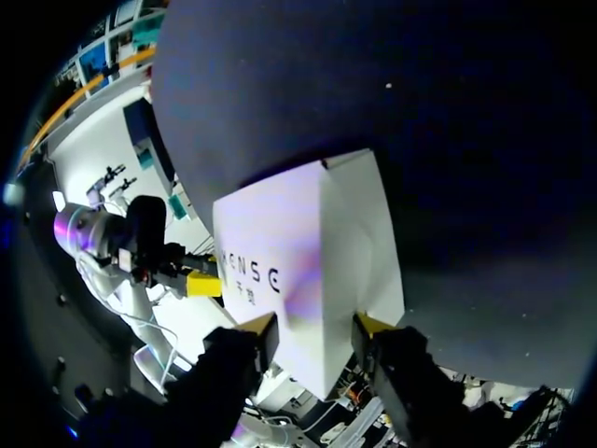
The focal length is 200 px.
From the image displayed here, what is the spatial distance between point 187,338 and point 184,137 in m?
3.430

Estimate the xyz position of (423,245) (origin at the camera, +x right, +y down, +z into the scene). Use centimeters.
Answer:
(7.0, 0.4, 10.7)

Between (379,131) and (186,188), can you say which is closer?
(379,131)

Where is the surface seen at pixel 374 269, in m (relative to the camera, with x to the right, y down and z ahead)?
(0.037, 0.018, 0.110)

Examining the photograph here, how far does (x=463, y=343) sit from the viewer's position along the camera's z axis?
0.121m

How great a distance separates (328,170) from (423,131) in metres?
0.050

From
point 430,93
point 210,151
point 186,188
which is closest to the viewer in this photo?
point 430,93

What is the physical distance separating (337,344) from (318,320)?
0.024 meters

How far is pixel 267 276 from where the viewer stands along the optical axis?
132 mm

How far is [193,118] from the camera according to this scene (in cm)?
22.0

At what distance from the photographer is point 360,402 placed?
0.976m

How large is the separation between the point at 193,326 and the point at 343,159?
11.580ft

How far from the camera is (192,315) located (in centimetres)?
259.5

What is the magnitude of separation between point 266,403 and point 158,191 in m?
4.826

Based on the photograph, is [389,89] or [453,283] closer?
[389,89]

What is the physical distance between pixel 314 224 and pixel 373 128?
0.195ft

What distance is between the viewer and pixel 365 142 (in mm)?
95

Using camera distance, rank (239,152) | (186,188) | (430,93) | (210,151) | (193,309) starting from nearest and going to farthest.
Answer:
(430,93) → (239,152) → (210,151) → (186,188) → (193,309)

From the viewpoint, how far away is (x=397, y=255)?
12.8 centimetres

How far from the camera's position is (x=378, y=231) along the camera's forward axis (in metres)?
0.107

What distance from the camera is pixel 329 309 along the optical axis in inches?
3.71

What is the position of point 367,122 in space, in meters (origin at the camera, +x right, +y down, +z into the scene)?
(0.029, -0.061, 0.086)
